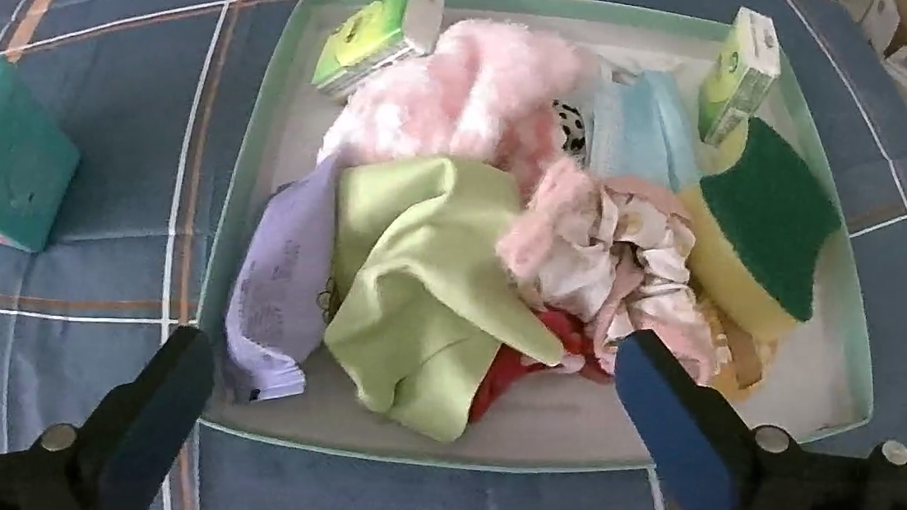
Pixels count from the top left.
Operator: Locate a green cloth and estimate the distance from the camera (m).
Robot: <418, 265>, 0.163 metres
Operator: Locate the green-and-yellow sponge with one point.
Robot: <764, 232>
Operator: Estimate depth: the pink fluffy cloth near <468, 100>. Answer in m. Number only.
Robot: 0.184
